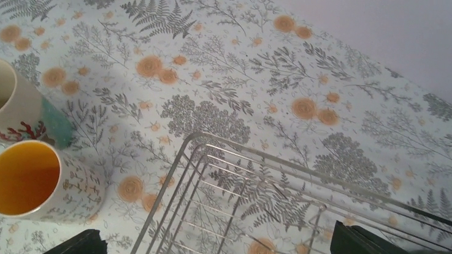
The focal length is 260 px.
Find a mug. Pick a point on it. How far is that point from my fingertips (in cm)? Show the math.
Where the fingertips would meet: pixel (224, 242), depth: about 9.5 cm
Mug: pixel (41, 186), depth: about 35.1 cm
Forward = object depth - fingertip depth = 35.1 - 9.5 = 25.6 cm
Right of the fingertips: about -24.1 cm
Down from the fingertips: about 1.7 cm
Total distance = sqrt(forward^2 + right^2 + down^2) = sqrt(25.6^2 + (-24.1)^2 + 1.7^2) = 35.2 cm
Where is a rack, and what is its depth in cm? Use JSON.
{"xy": [236, 239], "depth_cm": 37.2}
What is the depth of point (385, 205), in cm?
38.2
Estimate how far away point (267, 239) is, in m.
0.371
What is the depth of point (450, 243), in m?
0.363
